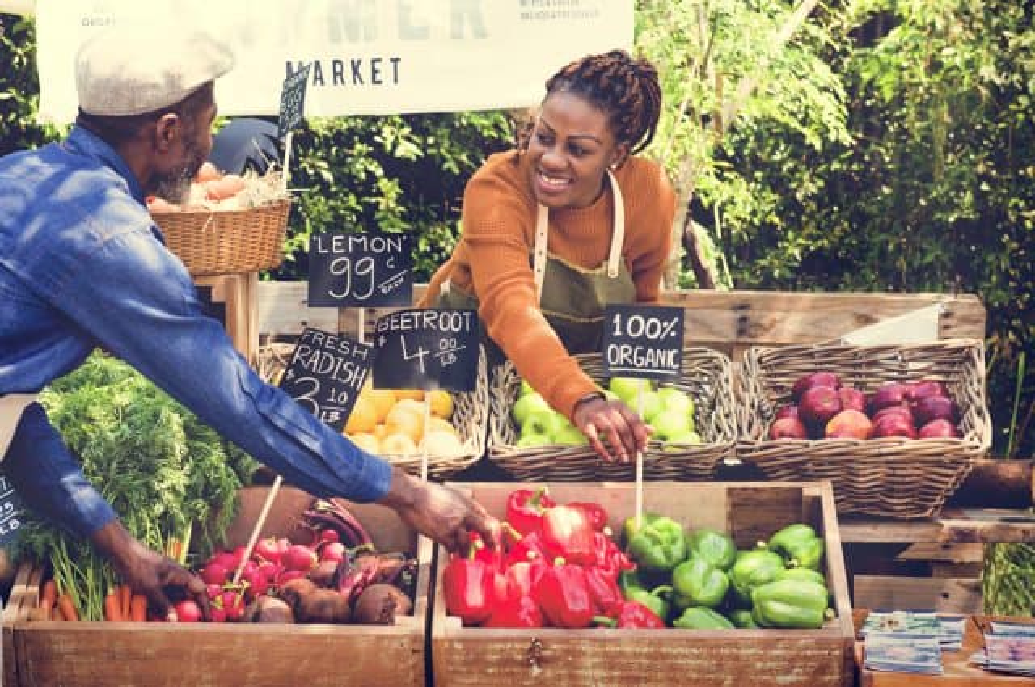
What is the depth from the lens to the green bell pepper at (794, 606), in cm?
311.7
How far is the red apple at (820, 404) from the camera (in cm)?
388.3
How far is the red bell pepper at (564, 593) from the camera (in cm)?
310.4
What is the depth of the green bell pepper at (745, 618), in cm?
324.8
